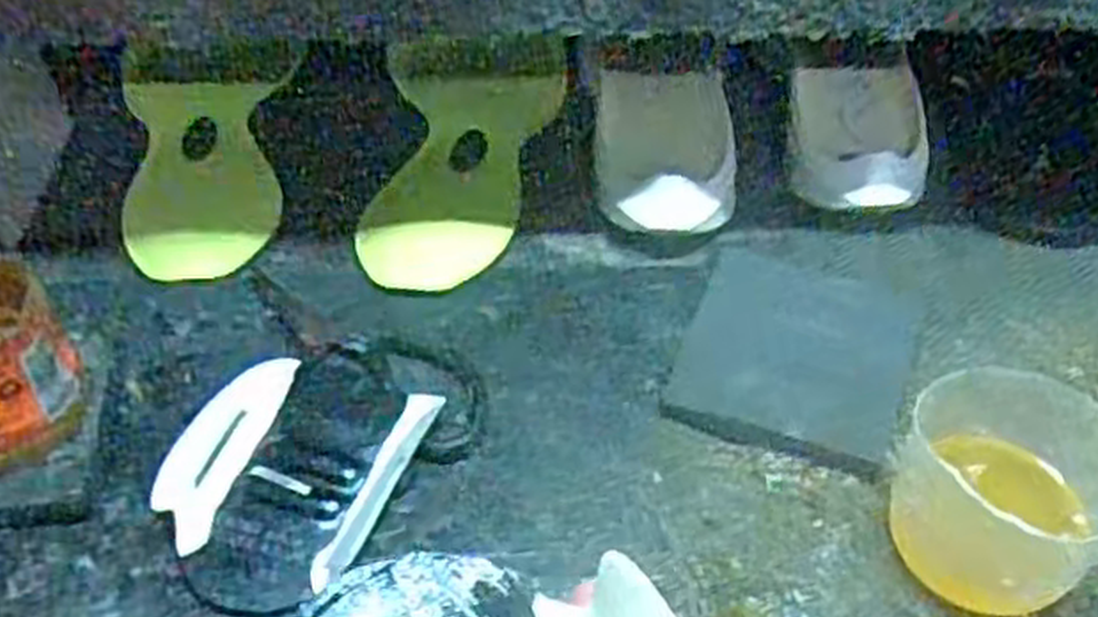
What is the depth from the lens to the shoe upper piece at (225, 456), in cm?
51.9
